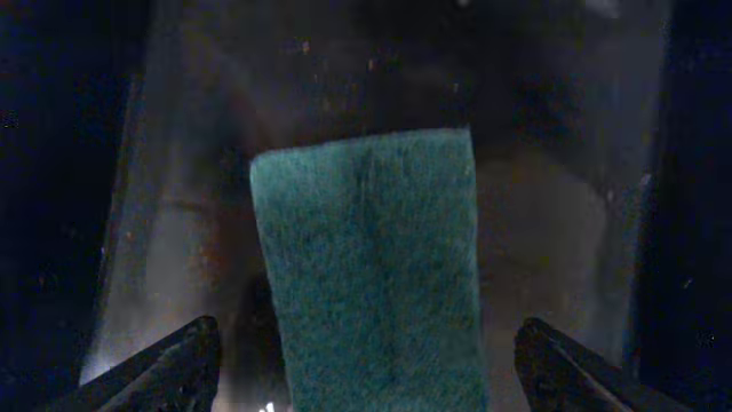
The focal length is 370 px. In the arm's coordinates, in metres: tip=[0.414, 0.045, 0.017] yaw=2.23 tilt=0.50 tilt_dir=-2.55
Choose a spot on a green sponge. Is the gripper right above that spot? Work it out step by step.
Green sponge: at (351, 304)
Spot straight below the gripper: (363, 320)
Gap right in the image ≈ -0.004 m
Gap up in the image ≈ 0.004 m
Image right, in the arm's axes = (cos(yaw), sin(yaw)) = (cos(2.23), sin(2.23)) = (-0.612, 0.790)
Image up, in the arm's axes = (-sin(yaw), cos(yaw)) = (-0.790, -0.612)
Move = gap right · image right + gap up · image up = -0.004 · (-0.612, 0.790) + 0.004 · (-0.790, -0.612) = (-0.001, -0.006) m
Goal = tip + move = (0.414, 0.045) + (-0.001, -0.006) = (0.413, 0.039) m
Distance to move = √((-0.001)² + (-0.006)²) = 0.006 m
Lined up (within 0.02 m)? 0.006 < 0.02, so yes
